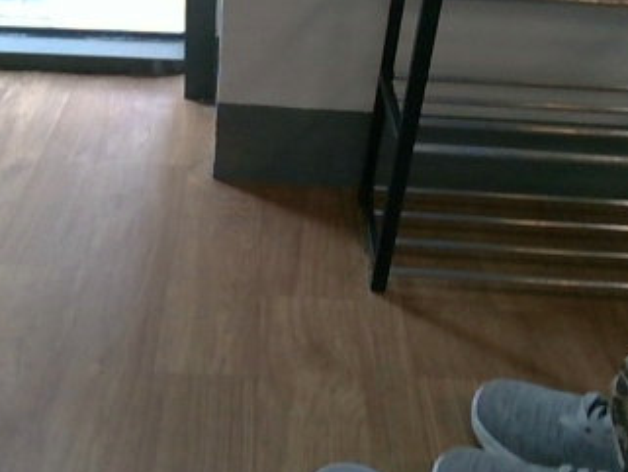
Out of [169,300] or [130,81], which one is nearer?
[169,300]

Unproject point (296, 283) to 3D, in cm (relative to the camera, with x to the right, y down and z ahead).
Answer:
(-2.2, 5.3, 89.7)

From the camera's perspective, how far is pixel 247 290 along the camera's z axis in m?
0.88

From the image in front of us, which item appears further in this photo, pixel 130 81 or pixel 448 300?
pixel 130 81

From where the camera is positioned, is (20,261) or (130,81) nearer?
(20,261)

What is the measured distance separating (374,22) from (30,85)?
681mm

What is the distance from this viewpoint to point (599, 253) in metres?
0.98

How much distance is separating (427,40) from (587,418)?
0.37 metres

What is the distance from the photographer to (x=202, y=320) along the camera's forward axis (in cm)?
83.0

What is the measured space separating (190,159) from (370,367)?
474 millimetres

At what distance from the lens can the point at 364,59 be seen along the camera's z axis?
1.01m

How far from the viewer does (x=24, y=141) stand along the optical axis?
1150 mm

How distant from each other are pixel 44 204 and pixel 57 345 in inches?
11.06

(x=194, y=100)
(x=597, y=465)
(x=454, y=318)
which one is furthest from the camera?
(x=194, y=100)

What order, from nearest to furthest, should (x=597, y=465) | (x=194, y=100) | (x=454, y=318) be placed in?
(x=597, y=465)
(x=454, y=318)
(x=194, y=100)

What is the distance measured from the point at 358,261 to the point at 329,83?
0.821 ft

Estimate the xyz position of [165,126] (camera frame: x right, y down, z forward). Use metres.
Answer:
(-0.238, -0.175, 1.227)

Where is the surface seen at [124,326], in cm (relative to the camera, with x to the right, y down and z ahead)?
(-20.1, 9.5, 81.3)

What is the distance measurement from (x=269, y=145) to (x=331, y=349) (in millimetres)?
363

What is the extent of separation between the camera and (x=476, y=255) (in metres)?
0.97

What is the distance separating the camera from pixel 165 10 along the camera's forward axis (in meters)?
1.57

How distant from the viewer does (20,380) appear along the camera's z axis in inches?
28.98

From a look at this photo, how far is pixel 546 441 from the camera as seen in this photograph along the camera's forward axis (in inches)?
27.02
